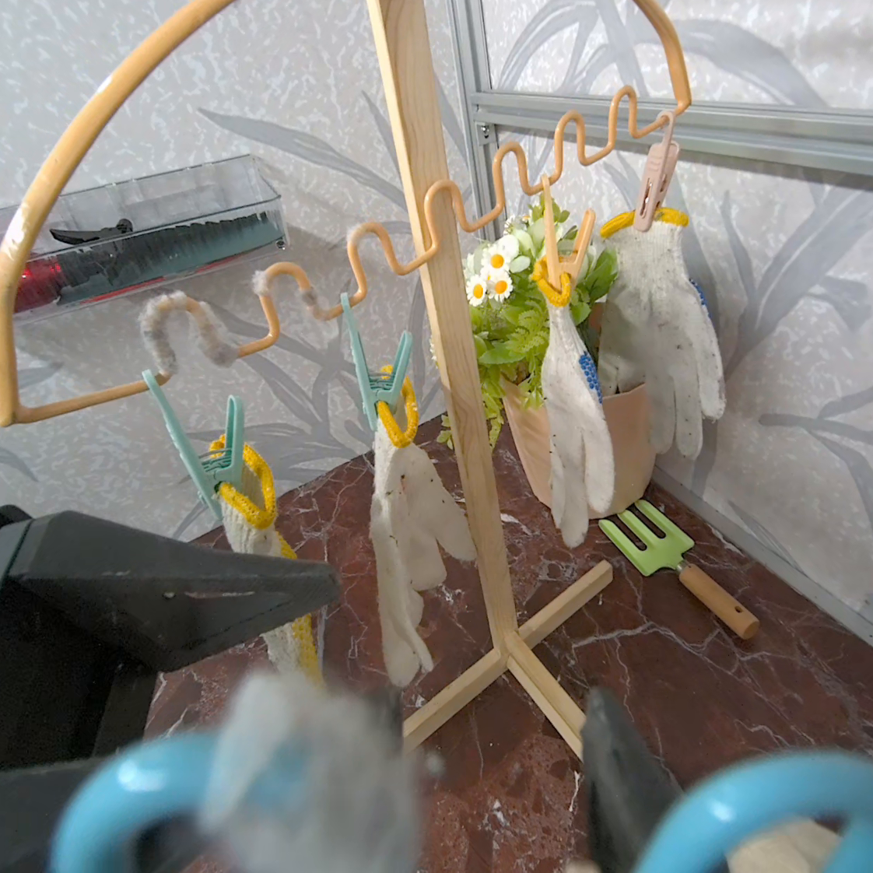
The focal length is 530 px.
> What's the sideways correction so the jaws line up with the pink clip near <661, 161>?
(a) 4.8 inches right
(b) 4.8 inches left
(a)
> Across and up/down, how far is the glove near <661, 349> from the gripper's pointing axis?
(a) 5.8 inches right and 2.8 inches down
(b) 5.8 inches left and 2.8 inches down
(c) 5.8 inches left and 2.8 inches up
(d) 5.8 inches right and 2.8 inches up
(a)
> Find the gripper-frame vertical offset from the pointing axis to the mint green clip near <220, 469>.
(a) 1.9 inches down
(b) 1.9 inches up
(a)
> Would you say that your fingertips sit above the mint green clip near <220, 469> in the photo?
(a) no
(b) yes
(a)
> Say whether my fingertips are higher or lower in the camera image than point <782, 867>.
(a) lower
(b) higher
(b)
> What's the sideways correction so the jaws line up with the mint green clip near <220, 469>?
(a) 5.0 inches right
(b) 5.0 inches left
(b)
